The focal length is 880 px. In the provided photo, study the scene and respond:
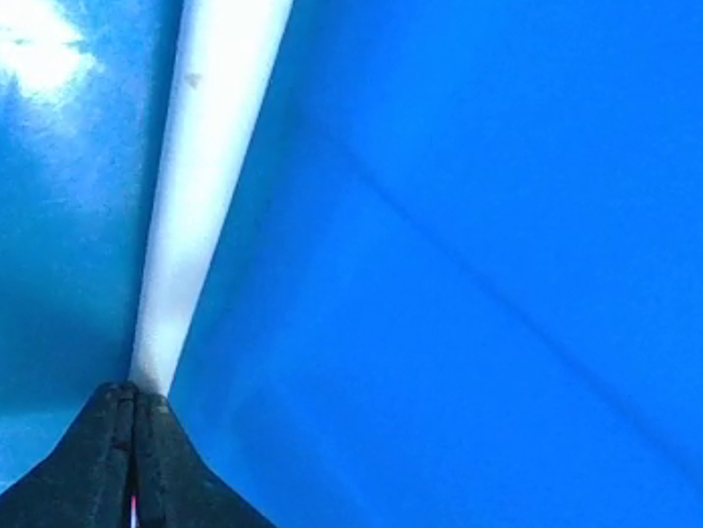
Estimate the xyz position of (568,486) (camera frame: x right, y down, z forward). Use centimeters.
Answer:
(2.2, 2.3, 9.7)

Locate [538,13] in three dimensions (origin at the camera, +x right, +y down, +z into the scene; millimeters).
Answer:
(18, -26, 98)

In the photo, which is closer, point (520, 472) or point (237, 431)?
point (520, 472)

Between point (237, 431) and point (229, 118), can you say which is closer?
point (229, 118)

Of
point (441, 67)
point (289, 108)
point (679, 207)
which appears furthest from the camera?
point (289, 108)

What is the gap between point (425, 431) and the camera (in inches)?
4.39

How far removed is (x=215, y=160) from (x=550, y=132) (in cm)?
4.6

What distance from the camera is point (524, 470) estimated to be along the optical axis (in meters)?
0.10

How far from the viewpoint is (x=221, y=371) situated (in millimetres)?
146

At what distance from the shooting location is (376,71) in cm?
11.5

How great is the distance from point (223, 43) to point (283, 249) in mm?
34

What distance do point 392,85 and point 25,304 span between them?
61 millimetres

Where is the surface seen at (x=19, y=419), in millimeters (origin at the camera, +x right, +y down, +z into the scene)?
(-55, 26, 138)

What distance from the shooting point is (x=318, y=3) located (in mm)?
122

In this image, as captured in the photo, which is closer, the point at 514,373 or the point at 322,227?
the point at 514,373

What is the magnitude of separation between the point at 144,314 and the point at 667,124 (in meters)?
0.08

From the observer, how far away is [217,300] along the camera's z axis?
0.471ft

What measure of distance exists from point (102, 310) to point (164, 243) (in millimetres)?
17

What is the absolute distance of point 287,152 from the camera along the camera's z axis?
0.13m

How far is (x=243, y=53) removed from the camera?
0.11 meters

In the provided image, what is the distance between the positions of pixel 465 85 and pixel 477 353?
30 mm

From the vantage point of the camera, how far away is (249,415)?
0.14 m

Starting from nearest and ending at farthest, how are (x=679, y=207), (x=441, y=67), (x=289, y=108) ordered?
(x=679, y=207)
(x=441, y=67)
(x=289, y=108)
